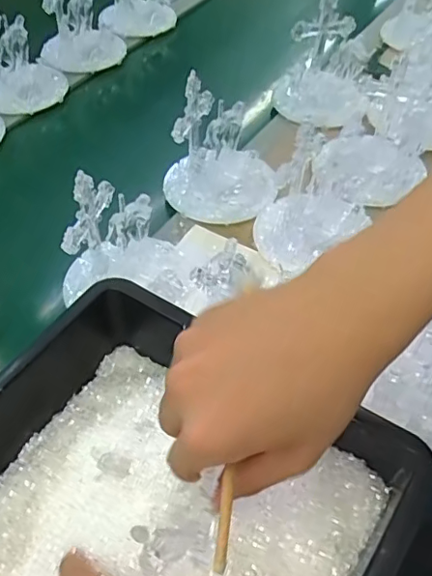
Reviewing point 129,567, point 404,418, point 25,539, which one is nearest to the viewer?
point 129,567

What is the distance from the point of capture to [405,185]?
63.5 centimetres

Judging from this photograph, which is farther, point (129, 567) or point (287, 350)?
point (129, 567)

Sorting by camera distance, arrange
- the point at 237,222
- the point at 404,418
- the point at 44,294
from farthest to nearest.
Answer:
1. the point at 44,294
2. the point at 237,222
3. the point at 404,418

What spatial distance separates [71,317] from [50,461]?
4.25 inches

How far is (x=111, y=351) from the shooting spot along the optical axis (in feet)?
1.516

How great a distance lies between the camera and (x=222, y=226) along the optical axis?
599 mm

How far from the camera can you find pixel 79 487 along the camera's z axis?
1.174ft

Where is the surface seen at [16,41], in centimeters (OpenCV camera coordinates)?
(-28.3, -35.0, 76.7)

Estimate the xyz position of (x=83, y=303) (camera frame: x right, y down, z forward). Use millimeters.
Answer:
(-103, 12, 415)

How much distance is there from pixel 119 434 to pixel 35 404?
0.082 meters

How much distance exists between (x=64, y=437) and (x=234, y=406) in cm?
20.6

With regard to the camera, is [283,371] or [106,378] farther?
[106,378]

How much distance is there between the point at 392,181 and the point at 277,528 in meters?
0.432

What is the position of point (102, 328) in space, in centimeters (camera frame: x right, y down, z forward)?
(-9.7, 3.4, 45.7)

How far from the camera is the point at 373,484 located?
358mm

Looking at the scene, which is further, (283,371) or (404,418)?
(404,418)

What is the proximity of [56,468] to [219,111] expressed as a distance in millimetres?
413

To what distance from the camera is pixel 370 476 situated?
361 millimetres

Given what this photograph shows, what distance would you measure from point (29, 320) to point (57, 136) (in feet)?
1.023

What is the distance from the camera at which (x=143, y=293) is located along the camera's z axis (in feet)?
1.372

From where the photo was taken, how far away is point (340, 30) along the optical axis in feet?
2.381

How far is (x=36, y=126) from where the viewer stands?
83.9 centimetres
